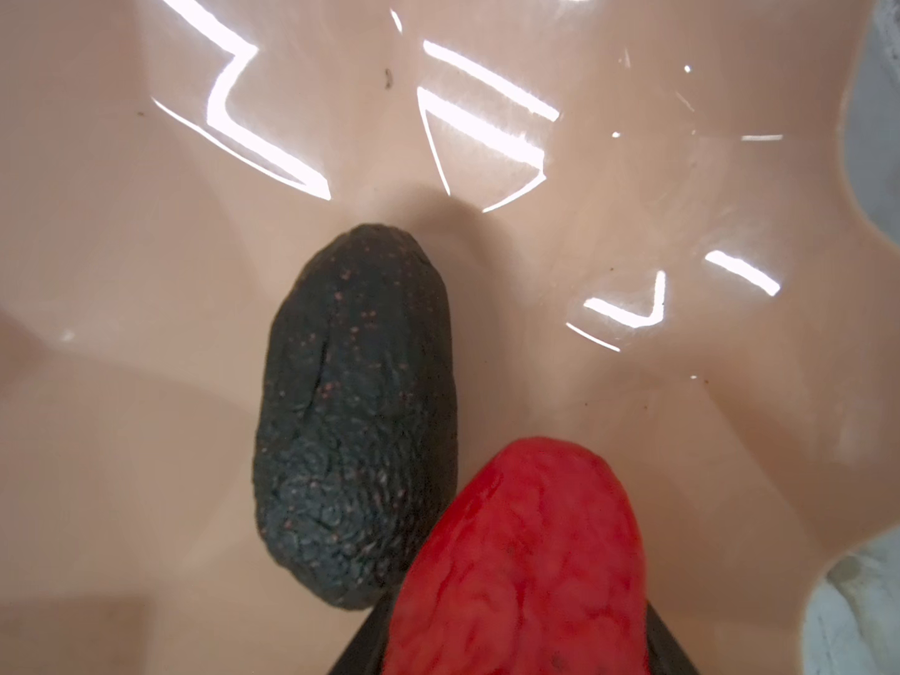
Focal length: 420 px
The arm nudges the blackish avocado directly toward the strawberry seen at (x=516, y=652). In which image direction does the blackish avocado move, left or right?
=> right
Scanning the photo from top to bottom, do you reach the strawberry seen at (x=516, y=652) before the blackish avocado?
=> no
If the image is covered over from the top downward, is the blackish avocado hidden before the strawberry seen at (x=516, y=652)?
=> yes
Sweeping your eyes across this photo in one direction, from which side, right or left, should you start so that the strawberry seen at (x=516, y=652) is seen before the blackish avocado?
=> right
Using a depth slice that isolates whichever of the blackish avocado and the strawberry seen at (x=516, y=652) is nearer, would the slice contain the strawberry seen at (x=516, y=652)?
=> yes
